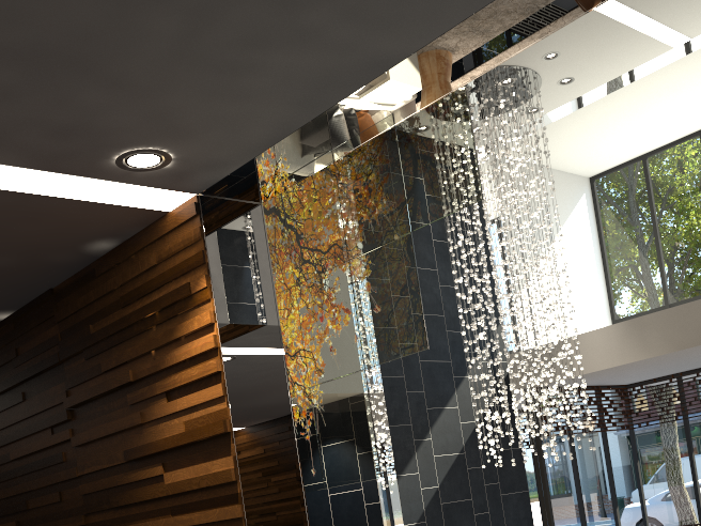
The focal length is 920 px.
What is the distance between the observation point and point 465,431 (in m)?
10.9

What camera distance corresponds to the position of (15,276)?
171 inches

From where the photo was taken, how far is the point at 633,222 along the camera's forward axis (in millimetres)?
13743

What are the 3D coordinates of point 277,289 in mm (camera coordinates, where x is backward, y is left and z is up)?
(-5314, 411, -152)

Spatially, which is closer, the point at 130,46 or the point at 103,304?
the point at 130,46

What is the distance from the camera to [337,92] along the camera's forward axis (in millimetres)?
3085

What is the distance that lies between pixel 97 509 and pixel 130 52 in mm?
2342

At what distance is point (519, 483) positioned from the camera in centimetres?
1134

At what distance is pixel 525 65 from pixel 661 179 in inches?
156

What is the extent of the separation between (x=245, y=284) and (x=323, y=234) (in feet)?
4.45

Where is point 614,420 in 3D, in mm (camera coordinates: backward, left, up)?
(-13156, -3832, -2231)

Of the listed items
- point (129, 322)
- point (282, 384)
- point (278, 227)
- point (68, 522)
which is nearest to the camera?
point (282, 384)

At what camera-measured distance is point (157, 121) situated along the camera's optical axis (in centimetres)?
309

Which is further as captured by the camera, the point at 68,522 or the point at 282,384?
the point at 68,522

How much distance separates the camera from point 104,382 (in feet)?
13.6

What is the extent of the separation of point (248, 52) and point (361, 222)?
6.96 ft

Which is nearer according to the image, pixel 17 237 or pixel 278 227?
pixel 17 237

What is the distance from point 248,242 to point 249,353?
458 mm

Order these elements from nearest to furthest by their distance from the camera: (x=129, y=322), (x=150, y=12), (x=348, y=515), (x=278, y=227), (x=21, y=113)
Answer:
(x=150, y=12) → (x=21, y=113) → (x=129, y=322) → (x=278, y=227) → (x=348, y=515)

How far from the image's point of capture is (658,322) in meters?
10.7

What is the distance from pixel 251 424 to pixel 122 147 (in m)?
1.09

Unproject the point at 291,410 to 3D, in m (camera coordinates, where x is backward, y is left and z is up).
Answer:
(-3.70, 0.24, -0.58)

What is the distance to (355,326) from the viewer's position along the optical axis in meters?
4.82
